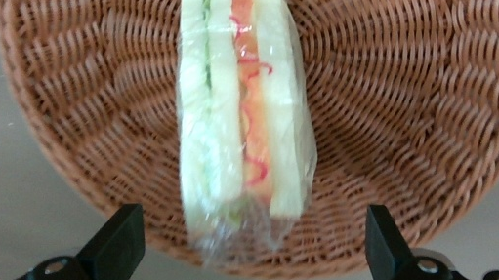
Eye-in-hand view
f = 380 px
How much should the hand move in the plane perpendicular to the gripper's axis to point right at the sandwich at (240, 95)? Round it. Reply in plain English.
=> Before approaching the sandwich at (240, 95), the arm must first move 0 inches left and 2 inches up.
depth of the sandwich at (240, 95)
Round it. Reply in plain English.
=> The image puts the sandwich at (240, 95) at a depth of 6 inches.
